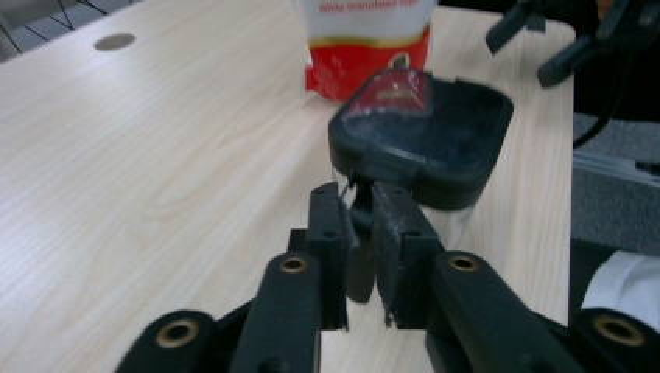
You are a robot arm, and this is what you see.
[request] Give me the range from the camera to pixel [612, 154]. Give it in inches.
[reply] 44.9in
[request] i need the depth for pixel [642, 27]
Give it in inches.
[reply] 9.7in
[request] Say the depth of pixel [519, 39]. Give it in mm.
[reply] 394mm
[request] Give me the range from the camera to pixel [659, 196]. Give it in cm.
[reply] 103.7cm
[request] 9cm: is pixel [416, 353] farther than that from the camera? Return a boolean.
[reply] true
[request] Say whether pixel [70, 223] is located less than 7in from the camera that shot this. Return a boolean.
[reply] false
